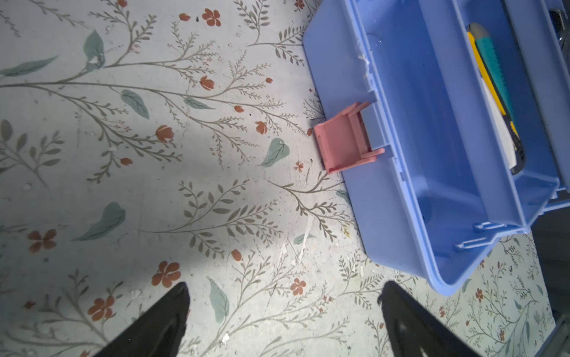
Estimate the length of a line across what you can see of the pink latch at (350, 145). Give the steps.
Physical size ≈ 4.8 cm
Opposite edges: (340, 112), (357, 165)
Size in the image = sqrt((357 - 340)^2 + (165 - 112)^2) = 56 px
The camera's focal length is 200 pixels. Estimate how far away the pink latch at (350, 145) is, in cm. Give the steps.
Distance = focal length * physical size / size in the image = 200 * 4.8 / 56 = 17.1 cm
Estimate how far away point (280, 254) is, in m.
0.175
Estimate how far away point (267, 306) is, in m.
0.164
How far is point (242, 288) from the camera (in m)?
0.158
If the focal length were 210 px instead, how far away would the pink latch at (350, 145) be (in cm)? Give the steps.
Distance = focal length * physical size / size in the image = 210 * 4.8 / 56 = 18.0 cm
